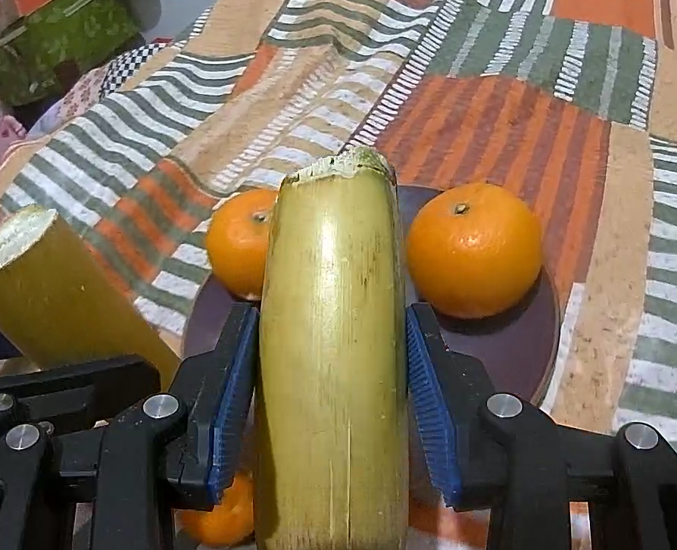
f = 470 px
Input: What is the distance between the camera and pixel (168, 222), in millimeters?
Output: 335 mm
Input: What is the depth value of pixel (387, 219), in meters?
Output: 0.116 m
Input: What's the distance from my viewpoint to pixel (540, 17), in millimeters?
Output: 374 mm
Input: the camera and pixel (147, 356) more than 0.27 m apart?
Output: nope
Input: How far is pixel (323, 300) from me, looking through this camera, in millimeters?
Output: 104 mm
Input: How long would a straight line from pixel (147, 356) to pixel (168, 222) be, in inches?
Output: 8.8 in
